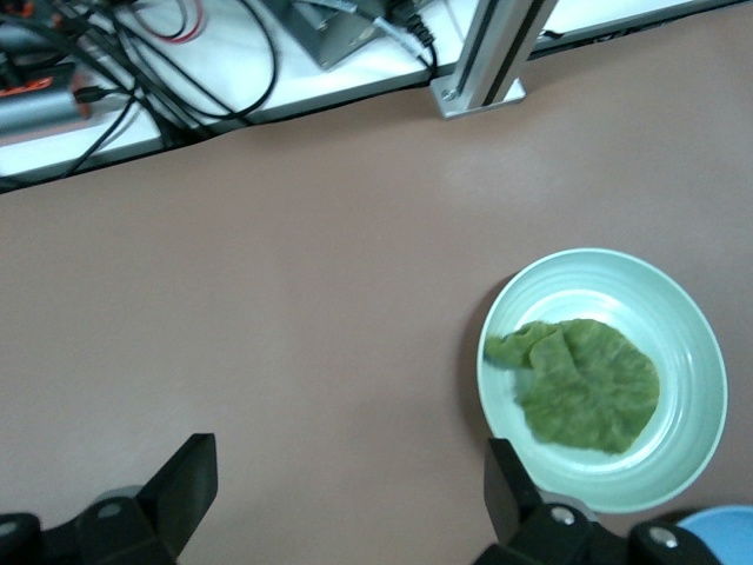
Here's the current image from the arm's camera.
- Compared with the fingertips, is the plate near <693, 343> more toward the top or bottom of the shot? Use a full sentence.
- The plate near <693, 343> is closer to the top edge than the fingertips.
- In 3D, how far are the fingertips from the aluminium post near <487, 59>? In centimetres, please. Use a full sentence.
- Measured from the fingertips, the aluminium post near <487, 59> is 31.6 cm away.
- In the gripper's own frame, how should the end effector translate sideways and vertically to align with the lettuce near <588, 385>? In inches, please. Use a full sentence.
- To line the gripper up with the lettuce near <588, 385> in its own frame, it should move 6.8 in right and 1.2 in down.
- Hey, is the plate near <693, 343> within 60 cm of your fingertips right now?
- yes
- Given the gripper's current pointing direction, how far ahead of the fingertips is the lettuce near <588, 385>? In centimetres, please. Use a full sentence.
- In the pointing direction, the distance still to close between the jaws and the lettuce near <588, 385> is 18.9 cm.
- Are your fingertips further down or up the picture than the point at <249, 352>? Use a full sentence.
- In the picture, the fingertips appear further down.
